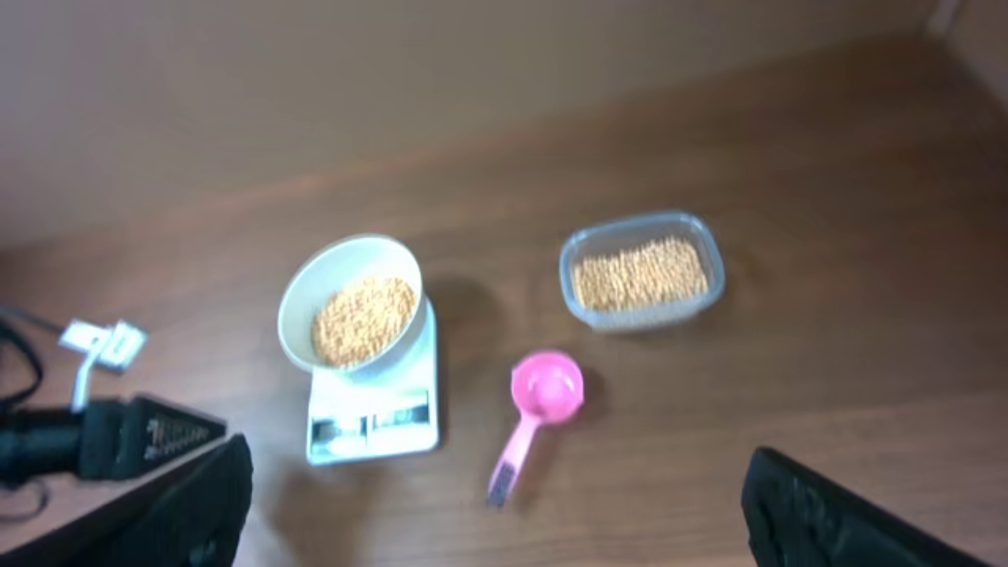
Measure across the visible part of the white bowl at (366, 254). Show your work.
True size ≈ 16.0 cm
Edge pixels: (342, 374), (361, 235)
Apparent size = √((361 − 342)² + (374 − 235)²) = 140 px
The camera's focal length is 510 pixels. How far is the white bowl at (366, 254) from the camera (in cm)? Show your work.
Distance = focal length × true size / apparent size = 510 × 16.0 / 140 = 58.3 cm
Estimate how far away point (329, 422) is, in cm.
57.2
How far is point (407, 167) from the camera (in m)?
0.800
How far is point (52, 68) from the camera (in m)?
0.662
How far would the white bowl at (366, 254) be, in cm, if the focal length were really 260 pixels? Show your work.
Distance = focal length × true size / apparent size = 260 × 16.0 / 140 = 29.7 cm
